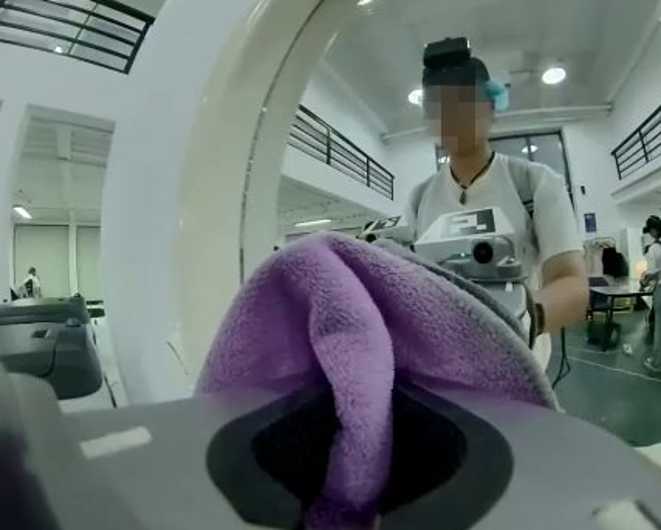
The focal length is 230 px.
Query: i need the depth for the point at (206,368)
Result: 10.1 centimeters.
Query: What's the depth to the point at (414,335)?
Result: 9.1 centimeters.
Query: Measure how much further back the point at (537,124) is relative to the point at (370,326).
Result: 329.5 centimeters.
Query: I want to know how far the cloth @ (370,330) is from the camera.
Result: 8.5 centimeters.
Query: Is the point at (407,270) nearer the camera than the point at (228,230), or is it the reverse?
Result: The point at (407,270).
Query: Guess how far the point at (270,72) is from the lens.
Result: 14.7 centimeters.
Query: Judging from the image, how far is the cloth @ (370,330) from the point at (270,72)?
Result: 19.1 centimeters.
